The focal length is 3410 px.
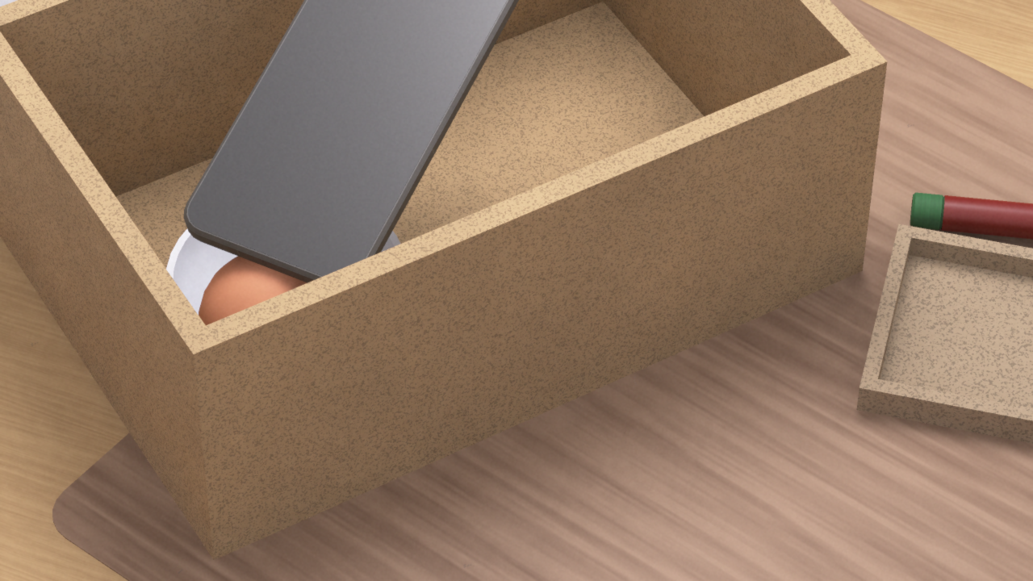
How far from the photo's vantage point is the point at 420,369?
4.251ft

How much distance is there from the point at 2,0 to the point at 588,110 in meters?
1.193

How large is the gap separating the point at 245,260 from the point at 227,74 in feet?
0.464

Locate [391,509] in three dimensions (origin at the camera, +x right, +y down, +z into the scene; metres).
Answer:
(-0.049, 0.085, 1.324)

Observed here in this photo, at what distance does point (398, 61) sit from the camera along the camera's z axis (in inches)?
52.19

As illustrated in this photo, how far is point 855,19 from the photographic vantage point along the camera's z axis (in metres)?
1.511

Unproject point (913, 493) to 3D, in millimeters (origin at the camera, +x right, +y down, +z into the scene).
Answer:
(155, 79, 1331)

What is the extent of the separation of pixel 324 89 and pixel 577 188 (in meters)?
0.115

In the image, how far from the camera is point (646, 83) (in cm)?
147.9

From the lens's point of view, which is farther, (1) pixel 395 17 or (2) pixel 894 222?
(2) pixel 894 222

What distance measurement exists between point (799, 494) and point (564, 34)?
0.271m

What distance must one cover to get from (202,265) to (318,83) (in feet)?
0.357

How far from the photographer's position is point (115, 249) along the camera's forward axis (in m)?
1.260

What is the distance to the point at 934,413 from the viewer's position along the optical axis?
135.0 cm

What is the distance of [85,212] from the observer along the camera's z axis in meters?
1.279

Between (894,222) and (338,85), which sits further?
(894,222)

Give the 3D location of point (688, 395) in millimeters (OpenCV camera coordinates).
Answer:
(69, 42, 1364)

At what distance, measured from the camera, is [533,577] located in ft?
4.274

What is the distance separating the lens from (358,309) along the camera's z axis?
125.1 cm

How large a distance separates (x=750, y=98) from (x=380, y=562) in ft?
0.746
